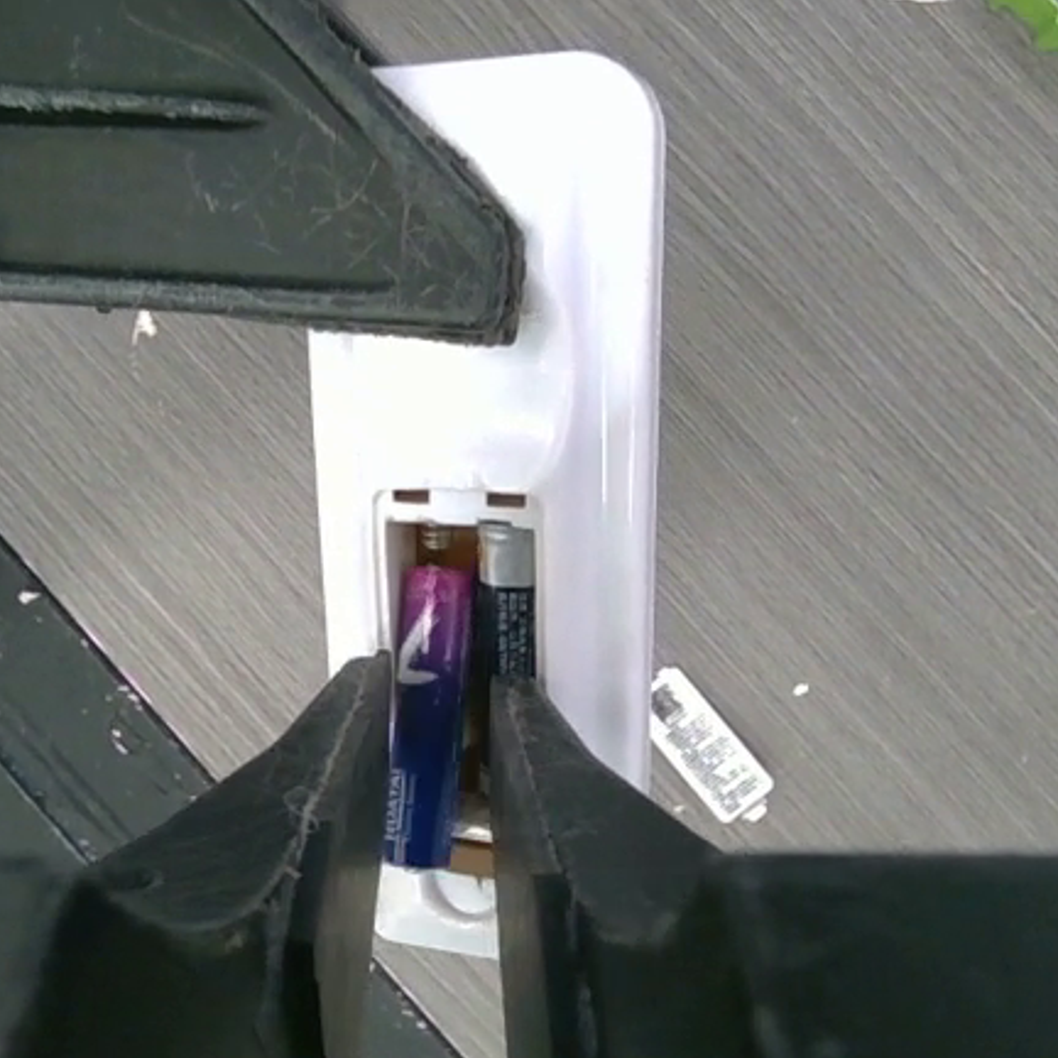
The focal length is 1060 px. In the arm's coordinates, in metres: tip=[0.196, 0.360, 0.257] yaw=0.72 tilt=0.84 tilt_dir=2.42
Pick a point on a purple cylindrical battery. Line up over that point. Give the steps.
Purple cylindrical battery: pixel (432, 677)
Where the gripper would land: (434, 689)
Gap right in the picture ≈ 0.001 m
Gap up in the picture ≈ 0.002 m
Picture right, in the arm's axes = (cos(yaw), sin(yaw)) = (cos(0.72), sin(0.72)) = (0.752, 0.659)
Picture up, in the arm's axes = (-sin(yaw), cos(yaw)) = (-0.659, 0.752)
Move = gap right * picture right + gap up * picture up = 0.001 * (0.752, 0.659) + 0.002 * (-0.659, 0.752) = (-0.001, 0.002) m
Target = tip + move = (0.196, 0.360) + (-0.001, 0.002) = (0.195, 0.362) m
Length of the move = sqrt((-0.001)^2 + 0.002^2) = 0.002 m
Lined up before the move (within 0.02 m)? 0.002 < 0.02, so yes
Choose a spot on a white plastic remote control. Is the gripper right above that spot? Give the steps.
White plastic remote control: pixel (593, 297)
Where the gripper would land: (434, 689)
Gap right in the picture ≈ 0.022 m
Gap up in the picture ≈ 0.052 m
Picture right, in the arm's axes = (cos(yaw), sin(yaw)) = (cos(0.72), sin(0.72)) = (0.752, 0.659)
Picture up, in the arm's axes = (-sin(yaw), cos(yaw)) = (-0.659, 0.752)
Move = gap right * picture right + gap up * picture up = 0.022 * (0.752, 0.659) + 0.052 * (-0.659, 0.752) = (-0.018, 0.054) m
Target = tip + move = (0.196, 0.360) + (-0.018, 0.054) = (0.178, 0.414) m
Length of the move = sqrt((-0.018)^2 + 0.054^2) = 0.057 m
Lined up (within 0.02 m)? 0.057 >= 0.02, so no
